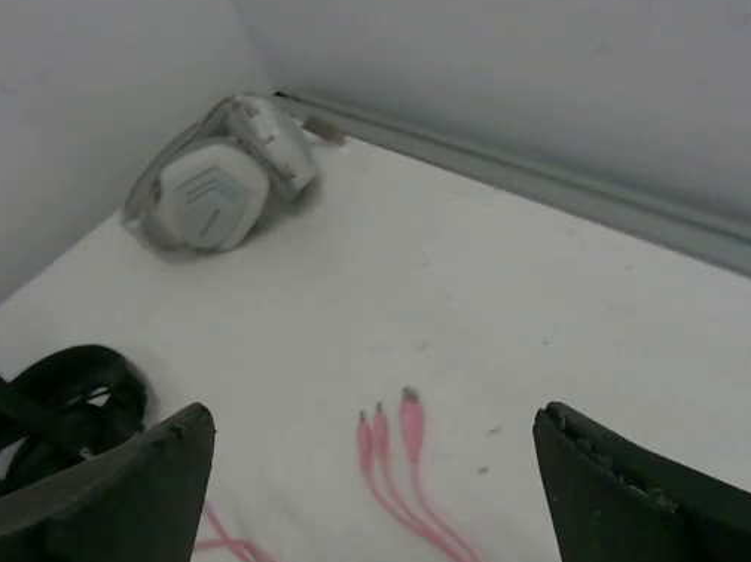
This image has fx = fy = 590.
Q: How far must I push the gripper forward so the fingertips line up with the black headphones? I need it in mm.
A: 128 millimeters
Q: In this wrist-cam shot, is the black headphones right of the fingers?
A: no
